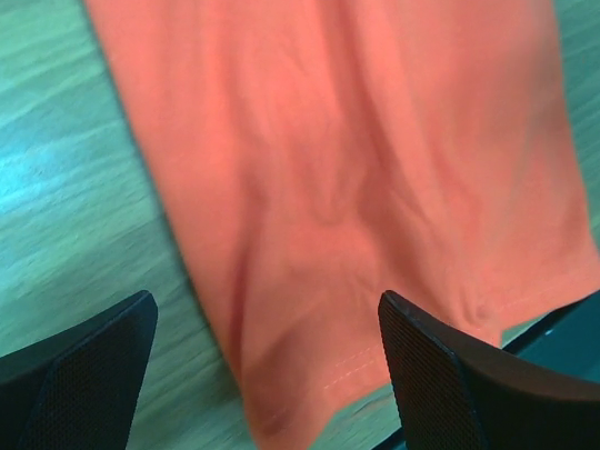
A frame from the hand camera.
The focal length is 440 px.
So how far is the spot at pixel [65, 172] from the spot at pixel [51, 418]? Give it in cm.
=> 9.0 cm.
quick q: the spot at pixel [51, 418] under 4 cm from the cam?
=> No.
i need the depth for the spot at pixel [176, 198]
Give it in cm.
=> 15.7 cm.
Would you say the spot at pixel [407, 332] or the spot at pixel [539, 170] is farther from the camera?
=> The spot at pixel [539, 170].
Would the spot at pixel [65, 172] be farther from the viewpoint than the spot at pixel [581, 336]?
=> No.
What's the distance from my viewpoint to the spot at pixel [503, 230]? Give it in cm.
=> 22.0 cm.
